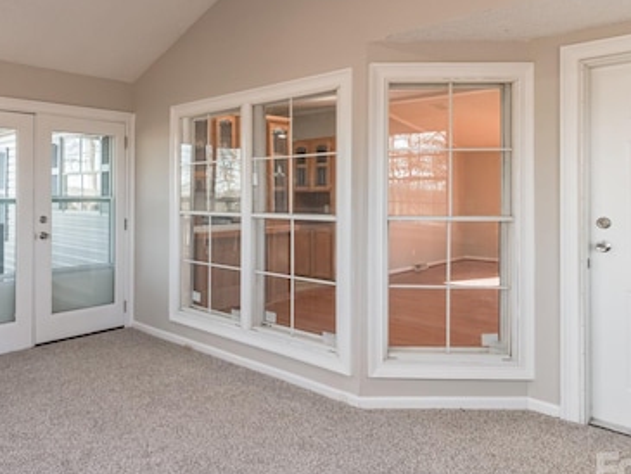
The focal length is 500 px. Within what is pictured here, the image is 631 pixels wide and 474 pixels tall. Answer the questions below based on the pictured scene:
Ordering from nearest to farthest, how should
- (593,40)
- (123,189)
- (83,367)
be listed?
1. (593,40)
2. (83,367)
3. (123,189)

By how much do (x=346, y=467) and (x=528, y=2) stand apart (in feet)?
7.76

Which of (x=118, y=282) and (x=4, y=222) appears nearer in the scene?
(x=4, y=222)

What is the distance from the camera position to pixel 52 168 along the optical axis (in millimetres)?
3850

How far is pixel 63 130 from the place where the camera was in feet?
12.7

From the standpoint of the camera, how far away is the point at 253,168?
3638 millimetres

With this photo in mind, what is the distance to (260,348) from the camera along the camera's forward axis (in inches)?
143

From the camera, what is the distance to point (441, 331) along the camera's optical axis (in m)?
3.36

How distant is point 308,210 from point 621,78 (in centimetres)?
188

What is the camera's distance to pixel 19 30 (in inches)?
124

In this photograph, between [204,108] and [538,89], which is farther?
[204,108]

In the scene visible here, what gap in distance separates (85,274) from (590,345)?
3714 mm

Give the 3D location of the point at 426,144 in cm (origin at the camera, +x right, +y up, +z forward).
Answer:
(65, 58, 315)

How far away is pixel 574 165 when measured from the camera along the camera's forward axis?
3032 mm

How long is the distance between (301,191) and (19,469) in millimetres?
2271

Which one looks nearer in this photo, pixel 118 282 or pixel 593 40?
pixel 593 40

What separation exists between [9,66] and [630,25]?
4070 millimetres

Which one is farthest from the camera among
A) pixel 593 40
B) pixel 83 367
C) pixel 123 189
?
pixel 123 189

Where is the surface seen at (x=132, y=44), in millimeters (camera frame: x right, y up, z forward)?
(-1518, 1601, 3778)

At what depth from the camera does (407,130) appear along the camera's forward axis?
316cm

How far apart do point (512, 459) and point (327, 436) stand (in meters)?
0.86

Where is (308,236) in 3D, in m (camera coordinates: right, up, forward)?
(-0.07, 0.02, 3.46)

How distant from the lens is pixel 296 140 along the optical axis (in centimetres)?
342
